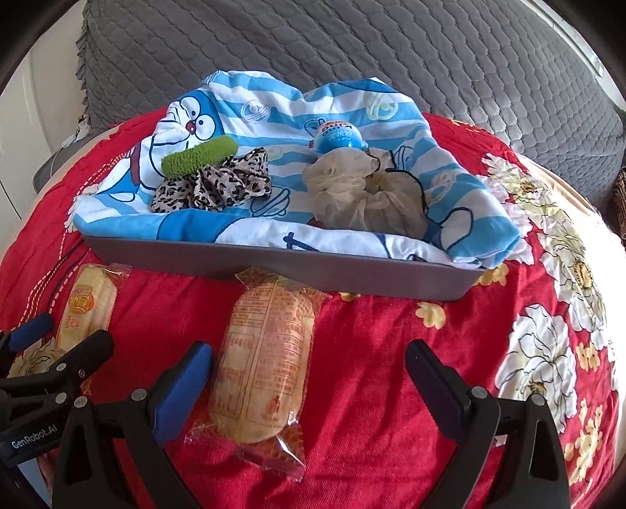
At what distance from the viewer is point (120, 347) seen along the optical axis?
0.119 metres

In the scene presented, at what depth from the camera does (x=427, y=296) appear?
13.7 cm

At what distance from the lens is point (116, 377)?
0.350 feet

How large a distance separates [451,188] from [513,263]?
0.287ft

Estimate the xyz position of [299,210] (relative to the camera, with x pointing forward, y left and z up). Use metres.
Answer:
(0.182, 0.009, 0.049)

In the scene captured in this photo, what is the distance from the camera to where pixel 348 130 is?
0.174 metres

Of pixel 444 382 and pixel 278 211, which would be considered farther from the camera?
pixel 278 211

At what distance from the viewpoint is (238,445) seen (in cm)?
8.3

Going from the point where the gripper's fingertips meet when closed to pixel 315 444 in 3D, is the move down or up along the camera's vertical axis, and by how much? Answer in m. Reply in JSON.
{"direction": "down", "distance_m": 0.043}

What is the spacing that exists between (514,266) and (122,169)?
1.177 ft

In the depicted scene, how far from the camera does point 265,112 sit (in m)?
0.241

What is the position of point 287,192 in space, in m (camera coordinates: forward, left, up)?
(0.192, 0.019, 0.068)

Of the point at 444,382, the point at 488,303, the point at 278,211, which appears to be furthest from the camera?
the point at 278,211

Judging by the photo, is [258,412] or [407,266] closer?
[258,412]

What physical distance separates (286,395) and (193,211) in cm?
11.7

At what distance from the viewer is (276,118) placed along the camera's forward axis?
0.244m

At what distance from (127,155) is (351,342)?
255 mm

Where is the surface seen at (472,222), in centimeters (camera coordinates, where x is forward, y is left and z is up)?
(10.9, -9.0, 2.8)

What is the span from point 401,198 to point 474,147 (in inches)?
10.49

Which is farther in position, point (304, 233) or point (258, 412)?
point (304, 233)

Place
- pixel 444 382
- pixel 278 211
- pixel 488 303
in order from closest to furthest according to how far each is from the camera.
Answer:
1. pixel 444 382
2. pixel 488 303
3. pixel 278 211

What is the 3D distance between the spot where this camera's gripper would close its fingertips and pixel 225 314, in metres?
0.053

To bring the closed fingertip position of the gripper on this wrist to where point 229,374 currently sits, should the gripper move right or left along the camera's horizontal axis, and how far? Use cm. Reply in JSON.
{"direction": "left", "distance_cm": 3.8}

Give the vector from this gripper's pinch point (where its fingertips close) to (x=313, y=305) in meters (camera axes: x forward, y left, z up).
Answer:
(0.000, -0.001, 0.019)

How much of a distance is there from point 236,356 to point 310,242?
0.067m

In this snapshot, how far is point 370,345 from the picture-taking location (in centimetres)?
12.4

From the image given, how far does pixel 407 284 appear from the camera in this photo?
129 millimetres
